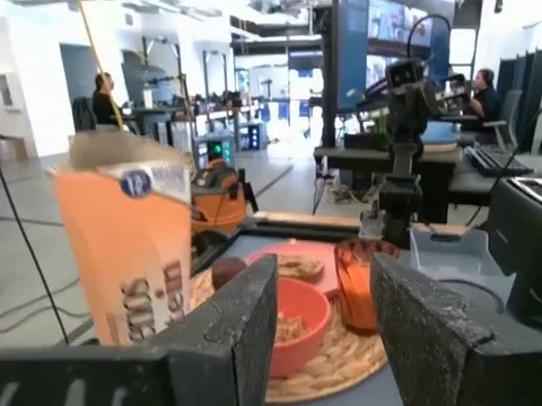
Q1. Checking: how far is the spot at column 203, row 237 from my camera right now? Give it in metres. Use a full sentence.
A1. Relative to the camera, the spot at column 203, row 237 sits at a depth of 0.84 m.

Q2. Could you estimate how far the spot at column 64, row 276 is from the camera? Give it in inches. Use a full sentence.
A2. The spot at column 64, row 276 lies at roughly 100 in from the camera.

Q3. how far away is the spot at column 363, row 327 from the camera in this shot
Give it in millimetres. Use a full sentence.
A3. From the viewpoint of this photo, the spot at column 363, row 327 is 485 mm away.

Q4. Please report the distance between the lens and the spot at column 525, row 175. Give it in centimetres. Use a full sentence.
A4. From the lens, the spot at column 525, row 175 is about 105 cm away.

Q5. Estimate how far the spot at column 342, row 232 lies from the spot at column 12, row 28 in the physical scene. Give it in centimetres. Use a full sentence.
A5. The estimated distance from the spot at column 342, row 232 to the spot at column 12, row 28 is 615 cm.

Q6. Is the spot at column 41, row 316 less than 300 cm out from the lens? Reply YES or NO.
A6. YES

